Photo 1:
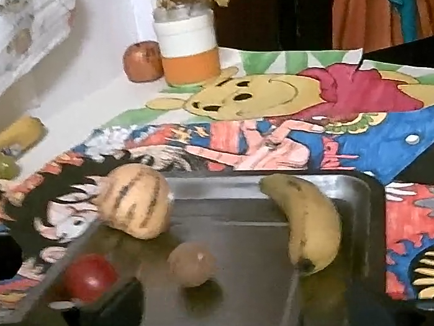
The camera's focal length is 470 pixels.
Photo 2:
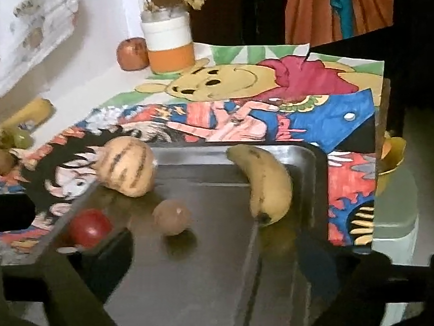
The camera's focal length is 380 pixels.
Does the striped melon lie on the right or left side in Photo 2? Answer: left
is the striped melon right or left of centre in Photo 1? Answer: left
